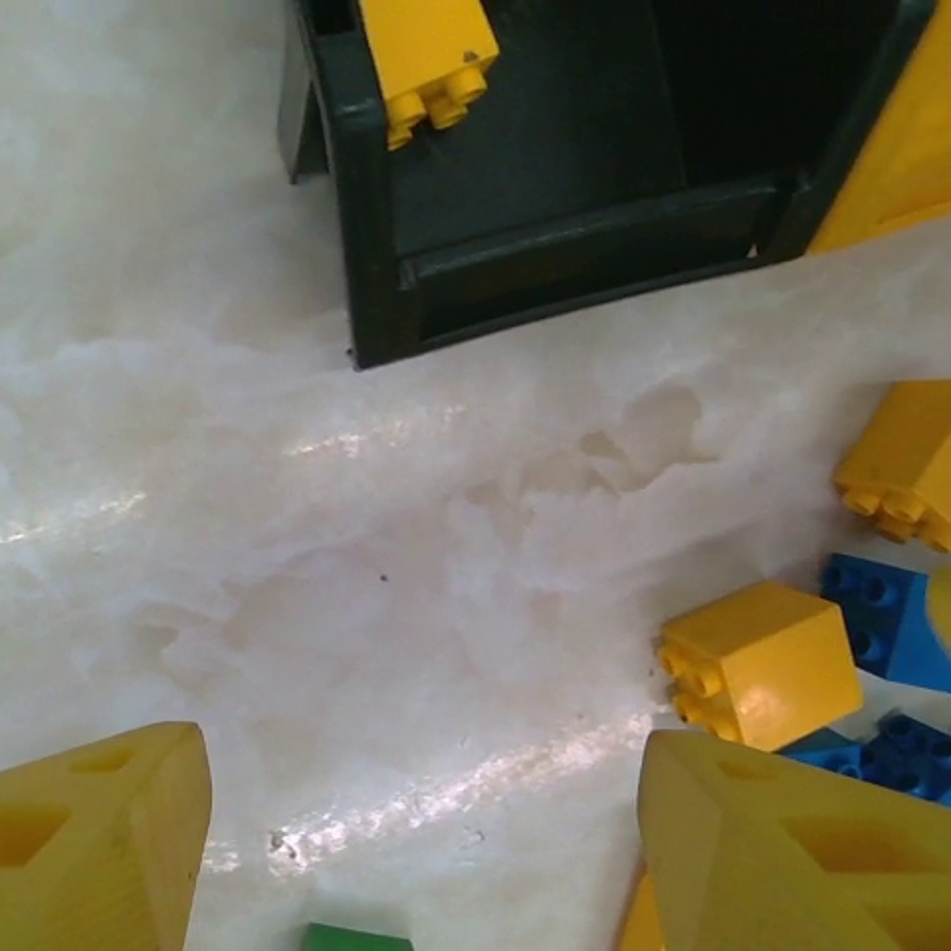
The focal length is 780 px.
### Which side of the yellow brick at (759, 662) do I nudge, left or right, so it ends up closer to the middle of the image?
Right.

### Viewing this photo the right way up, on which side of the blue brick at (910, 757) does the yellow brick at (759, 662) appear: right or left?
Left.

